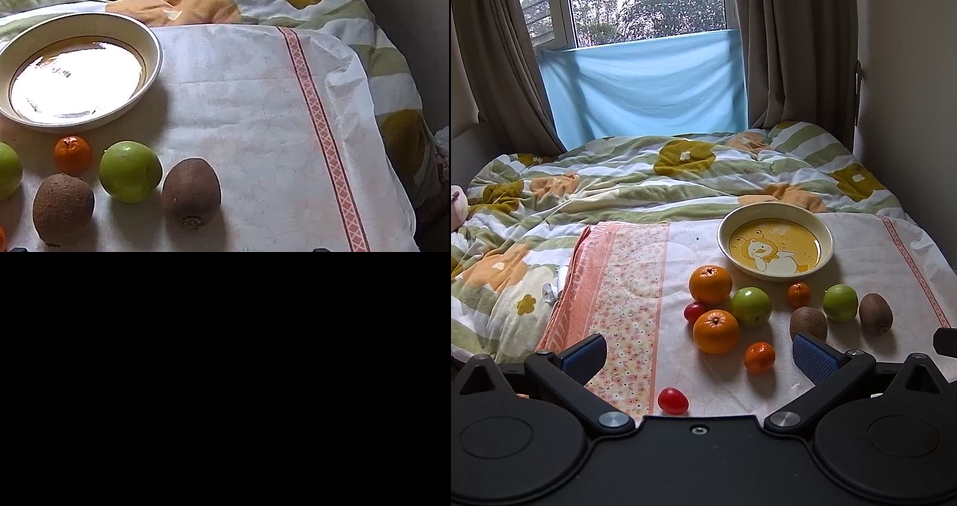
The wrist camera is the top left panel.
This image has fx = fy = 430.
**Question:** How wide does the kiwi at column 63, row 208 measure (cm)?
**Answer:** roughly 5.2 cm

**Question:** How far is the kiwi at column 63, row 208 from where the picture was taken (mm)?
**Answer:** roughly 340 mm

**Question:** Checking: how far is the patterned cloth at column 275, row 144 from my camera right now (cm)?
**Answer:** roughly 42.2 cm

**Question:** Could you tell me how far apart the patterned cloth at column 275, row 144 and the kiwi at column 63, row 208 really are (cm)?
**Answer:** roughly 21.8 cm

